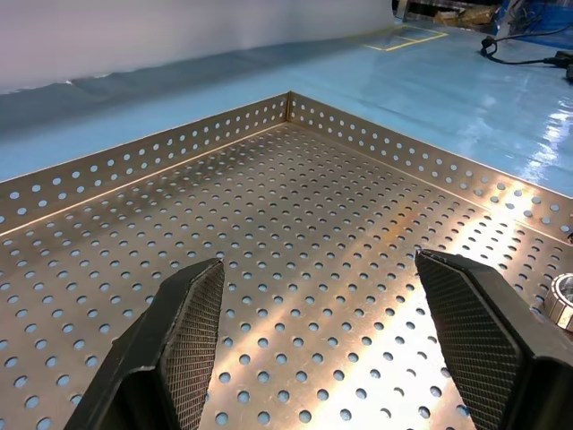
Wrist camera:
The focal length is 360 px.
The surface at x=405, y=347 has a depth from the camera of twenty-one centimetres.
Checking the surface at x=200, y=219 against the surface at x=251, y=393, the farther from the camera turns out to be the surface at x=200, y=219.
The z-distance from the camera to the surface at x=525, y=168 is forty-one centimetres.
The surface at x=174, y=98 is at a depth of forty-eight centimetres.
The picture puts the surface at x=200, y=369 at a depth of eight centimetres.
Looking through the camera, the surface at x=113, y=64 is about fifty-five centimetres away.
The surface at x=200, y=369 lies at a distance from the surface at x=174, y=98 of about forty-seven centimetres.
